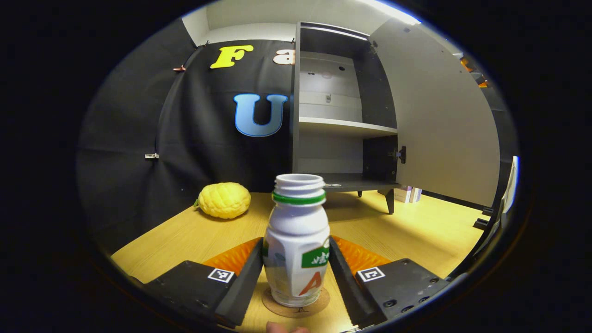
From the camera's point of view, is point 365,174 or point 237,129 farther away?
point 237,129

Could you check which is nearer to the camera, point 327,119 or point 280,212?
point 280,212

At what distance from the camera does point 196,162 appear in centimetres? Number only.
68.1

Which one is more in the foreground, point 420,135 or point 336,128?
point 420,135

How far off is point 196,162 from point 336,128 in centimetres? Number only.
72.6

